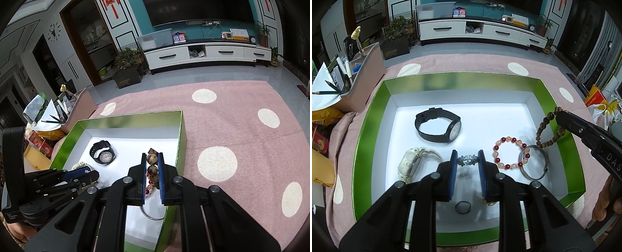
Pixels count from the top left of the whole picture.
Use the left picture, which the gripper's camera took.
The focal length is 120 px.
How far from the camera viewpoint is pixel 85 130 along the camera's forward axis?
30.4 centimetres

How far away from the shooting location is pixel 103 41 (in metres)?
2.92

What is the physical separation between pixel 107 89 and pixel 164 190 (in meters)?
2.13

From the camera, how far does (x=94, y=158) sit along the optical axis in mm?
234

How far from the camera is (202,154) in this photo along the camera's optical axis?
19.8cm

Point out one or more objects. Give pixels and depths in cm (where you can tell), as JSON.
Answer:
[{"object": "brown wooden bead bracelet", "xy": [151, 159]}, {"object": "box", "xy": [180, 136], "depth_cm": 15.1}]

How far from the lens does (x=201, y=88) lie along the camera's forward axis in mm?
334

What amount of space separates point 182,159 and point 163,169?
3.29 inches

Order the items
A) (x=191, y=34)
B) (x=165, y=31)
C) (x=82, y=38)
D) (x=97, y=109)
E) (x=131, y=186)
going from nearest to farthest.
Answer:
(x=131, y=186) < (x=97, y=109) < (x=165, y=31) < (x=191, y=34) < (x=82, y=38)

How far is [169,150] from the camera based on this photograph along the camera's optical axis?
223 mm

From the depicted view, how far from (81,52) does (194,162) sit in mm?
2783

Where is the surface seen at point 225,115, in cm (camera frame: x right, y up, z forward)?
(16.5, 2.3, 23.8)

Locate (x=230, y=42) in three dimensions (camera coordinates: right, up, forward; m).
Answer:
(1.019, 1.104, 1.032)

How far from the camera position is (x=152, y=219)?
0.14 m

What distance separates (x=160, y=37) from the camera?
4.088ft

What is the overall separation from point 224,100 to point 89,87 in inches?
111.61

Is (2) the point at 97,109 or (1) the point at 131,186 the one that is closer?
(1) the point at 131,186

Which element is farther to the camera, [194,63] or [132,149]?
[194,63]
